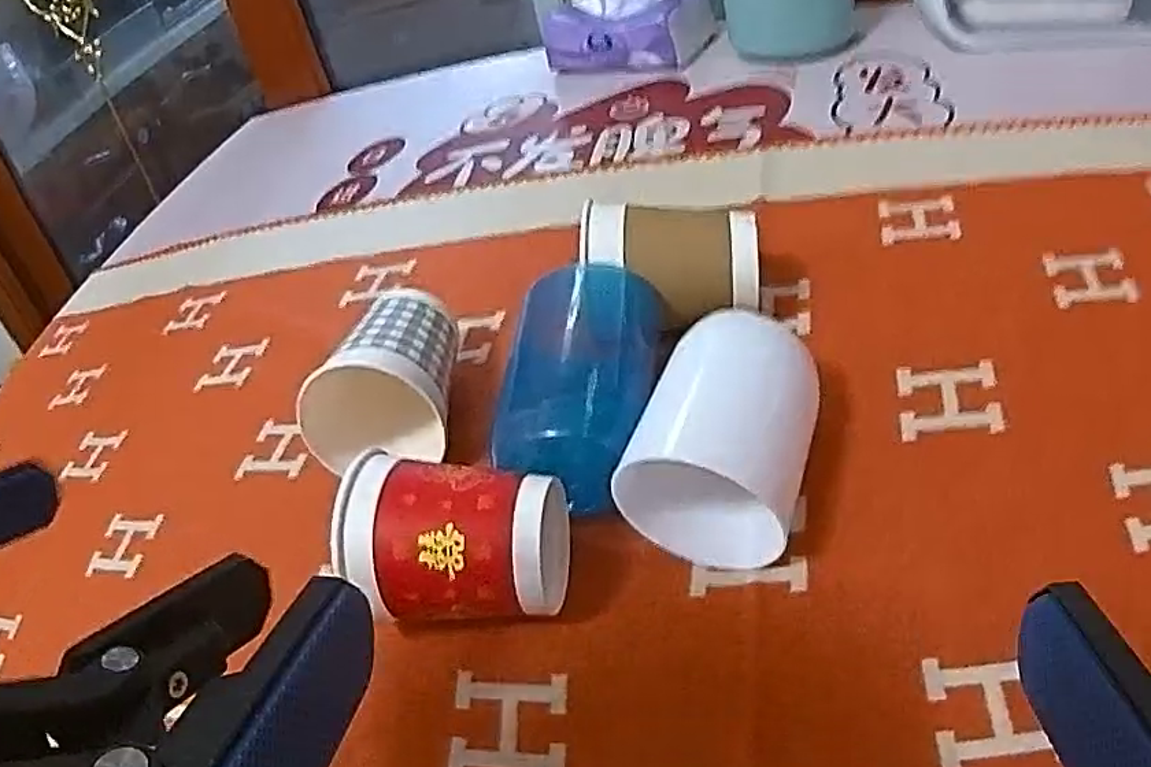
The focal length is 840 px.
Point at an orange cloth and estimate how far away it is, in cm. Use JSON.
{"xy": [1137, 414], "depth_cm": 34.1}
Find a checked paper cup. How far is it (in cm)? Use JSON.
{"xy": [384, 377], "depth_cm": 36.3}
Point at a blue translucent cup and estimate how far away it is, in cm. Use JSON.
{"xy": [577, 385], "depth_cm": 34.0}
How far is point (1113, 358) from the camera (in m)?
0.369
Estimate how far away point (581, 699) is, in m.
0.293
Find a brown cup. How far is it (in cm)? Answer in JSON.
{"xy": [677, 247], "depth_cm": 40.2}
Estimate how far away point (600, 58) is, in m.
0.738
